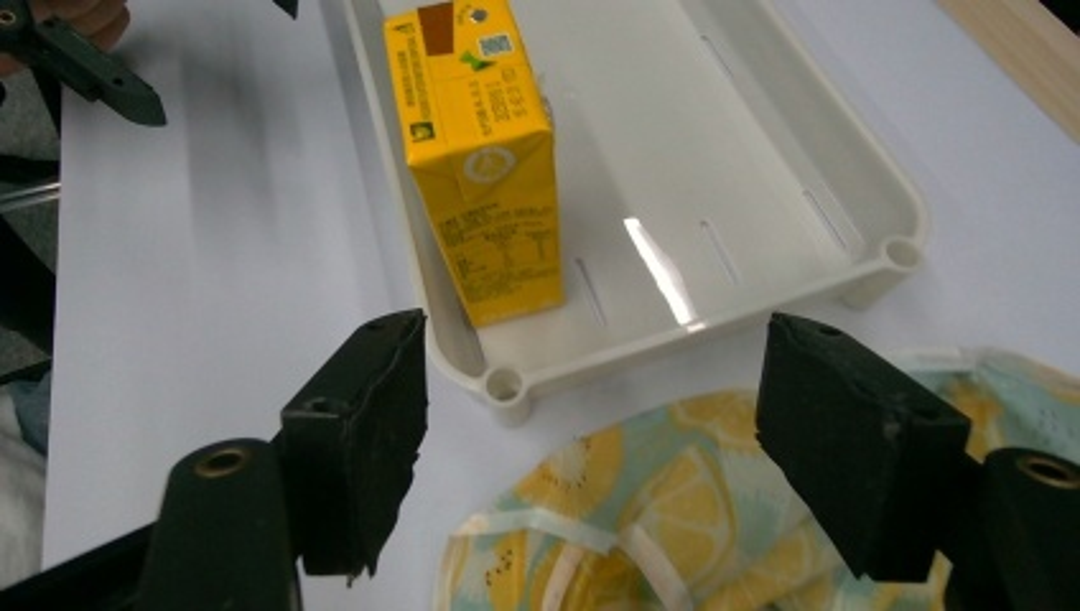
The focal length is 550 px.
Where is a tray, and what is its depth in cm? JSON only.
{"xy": [739, 204], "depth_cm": 26.1}
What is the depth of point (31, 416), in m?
0.342
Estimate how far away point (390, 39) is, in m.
0.170
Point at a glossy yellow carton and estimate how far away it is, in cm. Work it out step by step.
Pixel: (469, 103)
Edges: (414, 177), (551, 138)
Span in pixels = √((551 - 414)² + (177 - 138)²) = 142 px
Physical span ≈ 3.9 cm
Depth = focal length × physical span / span in pixels = 550 × 3.9 / 142 = 15.1 cm
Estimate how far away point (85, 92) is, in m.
0.200
